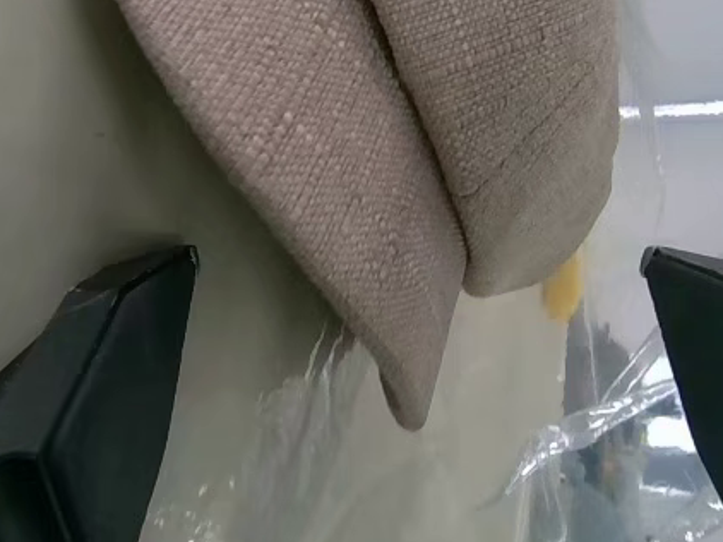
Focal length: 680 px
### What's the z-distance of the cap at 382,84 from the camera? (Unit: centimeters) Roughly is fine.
9

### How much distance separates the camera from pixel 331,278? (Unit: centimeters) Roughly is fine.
9

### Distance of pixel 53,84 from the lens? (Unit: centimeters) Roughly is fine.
8

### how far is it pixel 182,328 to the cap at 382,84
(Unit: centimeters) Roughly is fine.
4

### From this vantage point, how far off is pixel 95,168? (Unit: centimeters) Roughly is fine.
9

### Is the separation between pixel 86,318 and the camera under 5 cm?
no

